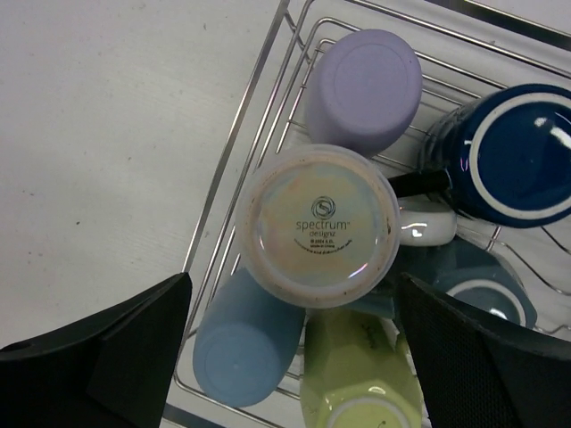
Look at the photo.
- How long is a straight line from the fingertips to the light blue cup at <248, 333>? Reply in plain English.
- That's about 7.4 cm.
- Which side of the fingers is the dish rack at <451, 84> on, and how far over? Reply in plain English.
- Roughly 13.6 cm to the right for the dish rack at <451, 84>.
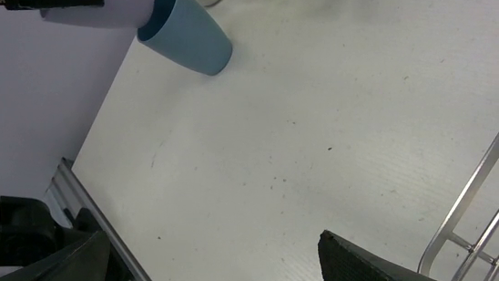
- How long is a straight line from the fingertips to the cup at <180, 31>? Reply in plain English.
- That's about 31.4 cm.
